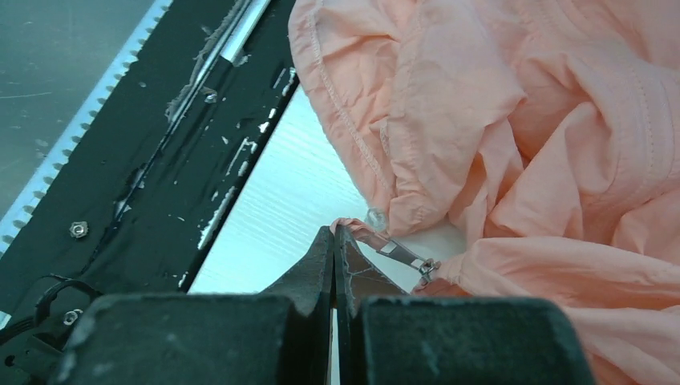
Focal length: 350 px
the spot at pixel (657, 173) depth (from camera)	17.2 cm
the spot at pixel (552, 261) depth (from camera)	16.1 cm
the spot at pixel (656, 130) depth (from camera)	17.0 cm
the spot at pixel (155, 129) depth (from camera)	24.5 cm
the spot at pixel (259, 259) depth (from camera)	23.3 cm
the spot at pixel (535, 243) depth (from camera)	16.3 cm
